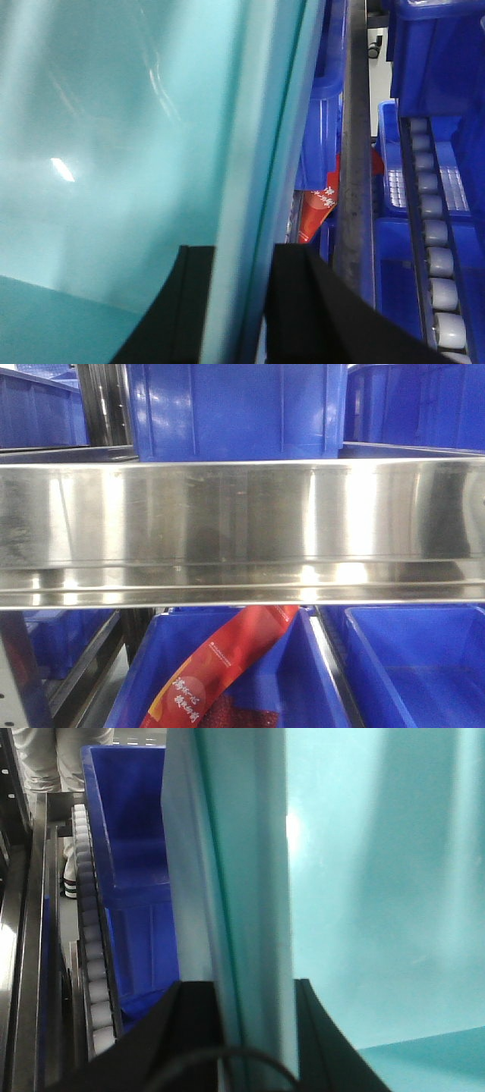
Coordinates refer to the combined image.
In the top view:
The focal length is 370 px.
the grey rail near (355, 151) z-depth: 44.7 centimeters.
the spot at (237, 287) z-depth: 8.6 centimeters.
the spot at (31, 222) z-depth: 22.7 centimeters.
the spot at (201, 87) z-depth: 21.3 centimeters.
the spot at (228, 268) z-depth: 8.5 centimeters.
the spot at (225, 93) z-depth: 21.1 centimeters.
